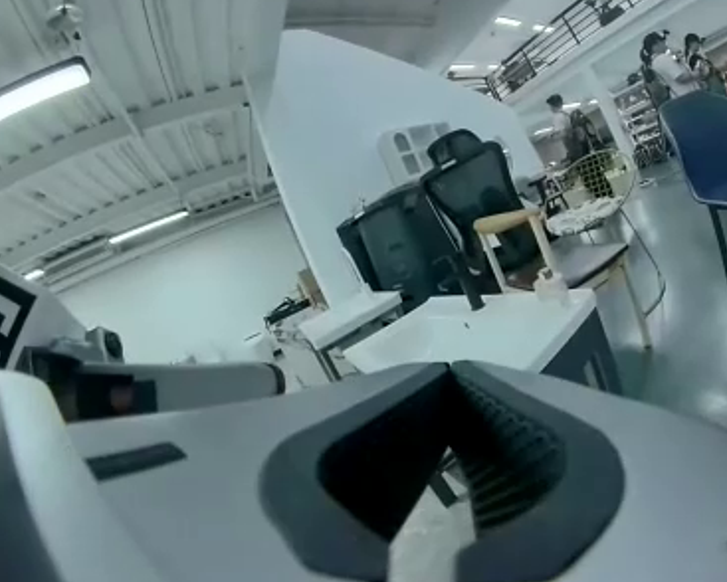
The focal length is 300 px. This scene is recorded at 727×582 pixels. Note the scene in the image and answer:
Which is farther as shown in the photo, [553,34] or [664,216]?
[553,34]

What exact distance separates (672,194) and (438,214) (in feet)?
8.325

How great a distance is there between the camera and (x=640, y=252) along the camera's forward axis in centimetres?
138.7

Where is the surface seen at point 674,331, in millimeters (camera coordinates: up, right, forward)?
(-233, 1119, 756)

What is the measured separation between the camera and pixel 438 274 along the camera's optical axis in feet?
6.223

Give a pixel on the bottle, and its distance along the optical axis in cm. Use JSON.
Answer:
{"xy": [551, 280], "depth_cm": 53.5}

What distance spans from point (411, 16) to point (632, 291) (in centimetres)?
751.7

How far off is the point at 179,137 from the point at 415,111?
106.35 inches

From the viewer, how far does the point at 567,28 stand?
130.46 inches

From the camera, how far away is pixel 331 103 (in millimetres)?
2910

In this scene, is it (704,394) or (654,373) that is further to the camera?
(654,373)

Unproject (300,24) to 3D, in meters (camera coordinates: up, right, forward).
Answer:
(5.119, -1.643, 4.666)

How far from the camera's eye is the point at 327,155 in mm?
2868

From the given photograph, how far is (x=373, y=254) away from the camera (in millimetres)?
2164

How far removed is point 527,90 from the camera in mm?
4345

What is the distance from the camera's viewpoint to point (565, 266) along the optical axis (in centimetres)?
87.6

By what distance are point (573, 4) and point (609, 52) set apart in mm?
1338

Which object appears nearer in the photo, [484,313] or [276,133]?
[484,313]
